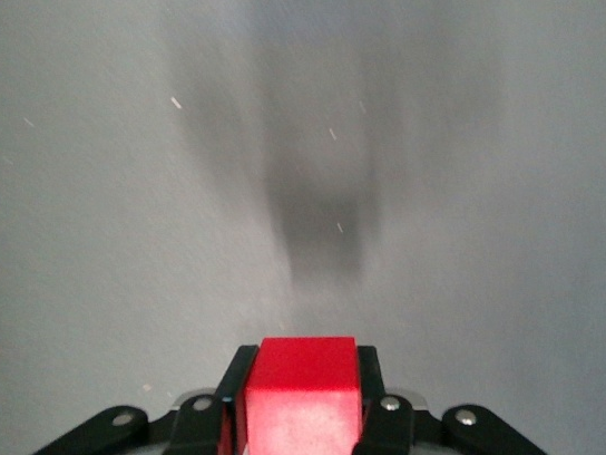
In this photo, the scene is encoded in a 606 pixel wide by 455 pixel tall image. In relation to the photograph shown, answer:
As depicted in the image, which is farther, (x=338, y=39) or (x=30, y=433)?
(x=30, y=433)

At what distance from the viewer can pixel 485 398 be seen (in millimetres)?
237

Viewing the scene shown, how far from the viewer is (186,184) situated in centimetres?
20.2

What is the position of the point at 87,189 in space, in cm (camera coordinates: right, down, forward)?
(-9.8, -1.8, 20.2)

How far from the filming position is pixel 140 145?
197 millimetres

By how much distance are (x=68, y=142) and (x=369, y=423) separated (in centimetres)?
17.3

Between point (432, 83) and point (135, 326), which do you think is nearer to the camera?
point (432, 83)

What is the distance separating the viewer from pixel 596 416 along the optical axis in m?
0.24

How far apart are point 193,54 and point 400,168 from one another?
105 millimetres

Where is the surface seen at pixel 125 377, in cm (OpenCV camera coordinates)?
(-9.2, 7.8, 22.8)

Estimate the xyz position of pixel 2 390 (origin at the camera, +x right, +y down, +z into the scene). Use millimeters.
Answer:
(-154, 84, 228)

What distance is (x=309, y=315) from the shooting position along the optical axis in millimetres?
221

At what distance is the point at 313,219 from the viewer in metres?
0.21

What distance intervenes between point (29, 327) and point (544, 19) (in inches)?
11.18

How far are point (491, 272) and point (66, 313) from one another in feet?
0.70

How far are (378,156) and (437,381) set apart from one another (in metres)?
0.13

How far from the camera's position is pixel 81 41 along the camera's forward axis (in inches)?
7.28

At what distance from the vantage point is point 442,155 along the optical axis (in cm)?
20.1

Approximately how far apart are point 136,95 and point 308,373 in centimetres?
14.0

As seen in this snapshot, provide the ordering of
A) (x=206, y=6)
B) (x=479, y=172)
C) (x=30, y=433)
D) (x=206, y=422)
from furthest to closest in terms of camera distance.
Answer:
(x=30, y=433)
(x=479, y=172)
(x=206, y=6)
(x=206, y=422)

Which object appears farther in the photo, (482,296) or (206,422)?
(482,296)

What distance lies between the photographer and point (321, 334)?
0.23 meters

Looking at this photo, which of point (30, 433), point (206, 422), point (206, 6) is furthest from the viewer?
point (30, 433)
